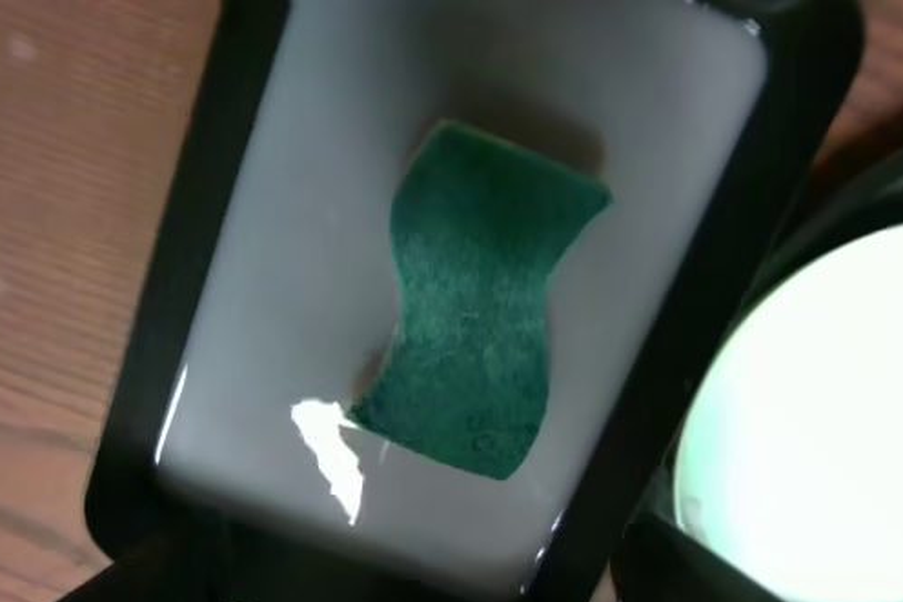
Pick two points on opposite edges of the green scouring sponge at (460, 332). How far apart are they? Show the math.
Actual size ≈ 11.1 cm
Opposite edges: (423, 453), (519, 147)
Apparent size = √((519 − 423)² + (453 − 147)²) = 321 px
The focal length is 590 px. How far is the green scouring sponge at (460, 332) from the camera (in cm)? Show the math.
Distance = focal length × actual size ÷ apparent size = 590 × 11.1 ÷ 321 = 20.4 cm
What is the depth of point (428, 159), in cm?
19.7
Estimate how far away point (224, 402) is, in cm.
23.9
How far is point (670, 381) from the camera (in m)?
0.225
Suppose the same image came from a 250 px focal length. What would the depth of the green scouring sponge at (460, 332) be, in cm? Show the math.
Distance = focal length × actual size ÷ apparent size = 250 × 11.1 ÷ 321 = 8.6 cm
